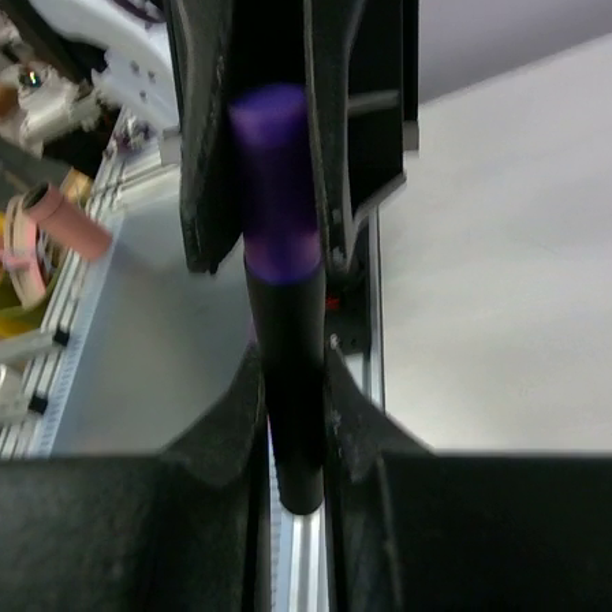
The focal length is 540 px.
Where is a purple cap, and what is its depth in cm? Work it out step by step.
Position in the image: (271, 116)
Endpoints: (265, 87), (287, 282)
Apparent size = sqrt((287 - 265)^2 + (282 - 87)^2) = 196 px
True size: about 3.4 cm
Distance = focal length * true size / apparent size = 540 * 3.4 / 196 = 9.4 cm
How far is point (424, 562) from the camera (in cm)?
3.7
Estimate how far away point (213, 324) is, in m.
0.687
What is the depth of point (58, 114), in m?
1.294
